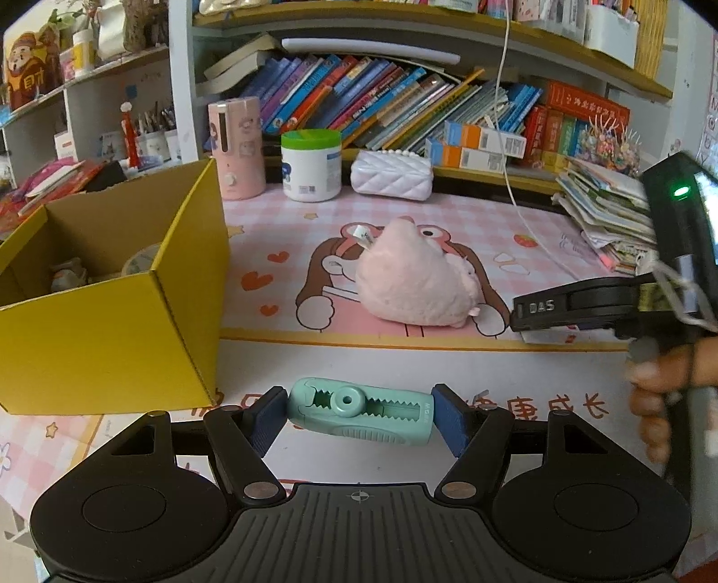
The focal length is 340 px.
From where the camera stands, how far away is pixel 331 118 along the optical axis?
570 millimetres

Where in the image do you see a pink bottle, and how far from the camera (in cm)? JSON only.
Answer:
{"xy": [236, 148], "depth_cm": 45.1}

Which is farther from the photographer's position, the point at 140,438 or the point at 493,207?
the point at 493,207

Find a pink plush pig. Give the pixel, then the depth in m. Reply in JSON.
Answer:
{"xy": [415, 279], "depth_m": 0.250}

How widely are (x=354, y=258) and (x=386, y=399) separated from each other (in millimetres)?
252

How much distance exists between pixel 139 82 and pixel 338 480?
1075mm

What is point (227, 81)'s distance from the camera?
0.49m

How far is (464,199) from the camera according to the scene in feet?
1.76

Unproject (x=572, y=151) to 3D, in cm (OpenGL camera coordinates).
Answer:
(47.1, 31.8, -59.4)

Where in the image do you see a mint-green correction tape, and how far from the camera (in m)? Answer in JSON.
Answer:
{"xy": [360, 412], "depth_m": 0.133}

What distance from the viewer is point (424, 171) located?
473mm

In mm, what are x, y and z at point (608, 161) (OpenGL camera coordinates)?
(491, 265, -497)

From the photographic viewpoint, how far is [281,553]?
0.133ft

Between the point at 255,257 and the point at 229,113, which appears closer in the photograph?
the point at 255,257

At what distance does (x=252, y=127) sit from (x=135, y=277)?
0.40m

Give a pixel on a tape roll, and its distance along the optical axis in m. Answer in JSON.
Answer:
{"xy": [139, 261], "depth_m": 0.296}

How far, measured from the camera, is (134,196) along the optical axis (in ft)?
0.97

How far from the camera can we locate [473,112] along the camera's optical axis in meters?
0.54

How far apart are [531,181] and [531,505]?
2.053 feet

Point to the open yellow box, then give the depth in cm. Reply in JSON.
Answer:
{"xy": [112, 288], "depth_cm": 13.9}

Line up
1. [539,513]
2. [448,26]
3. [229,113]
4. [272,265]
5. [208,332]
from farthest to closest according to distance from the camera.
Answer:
[448,26] → [229,113] → [272,265] → [208,332] → [539,513]

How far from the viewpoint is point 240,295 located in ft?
1.03
